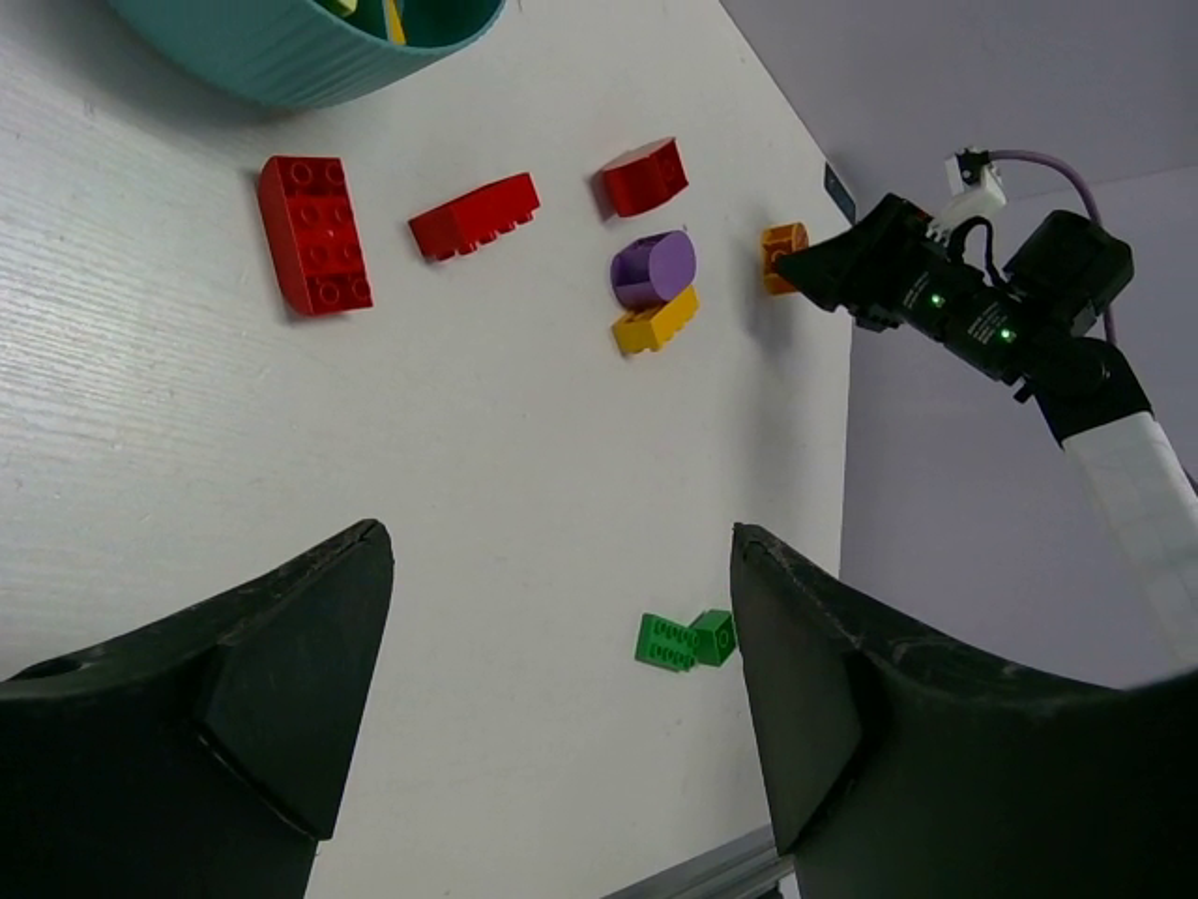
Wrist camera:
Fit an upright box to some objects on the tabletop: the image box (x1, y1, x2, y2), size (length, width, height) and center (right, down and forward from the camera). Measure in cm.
1. red toy brick: [258, 155, 373, 317]; [6.2, 3.1, 2.2]; [-12.1, -8.7, 30.6] cm
2. red toy brick: [410, 172, 539, 260]; [6.2, 2.5, 3.2]; [-6.3, -11.9, 37.4] cm

